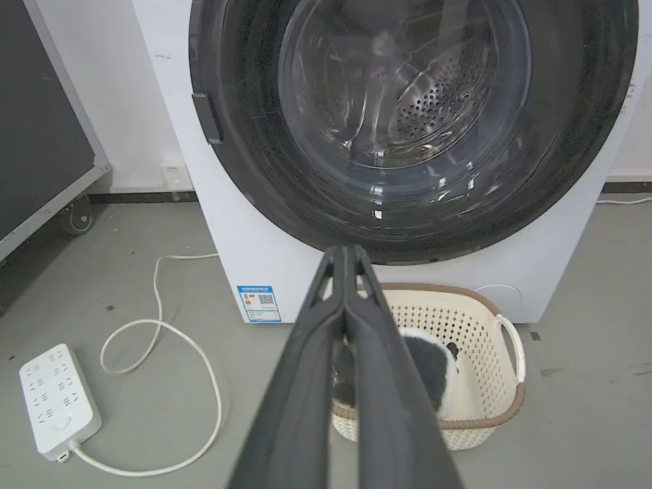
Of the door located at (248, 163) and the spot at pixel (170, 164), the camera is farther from the spot at pixel (170, 164).
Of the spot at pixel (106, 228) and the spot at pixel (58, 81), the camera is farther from the spot at pixel (106, 228).
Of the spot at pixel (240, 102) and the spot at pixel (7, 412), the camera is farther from the spot at pixel (7, 412).
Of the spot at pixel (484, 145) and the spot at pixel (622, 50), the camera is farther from the spot at pixel (484, 145).
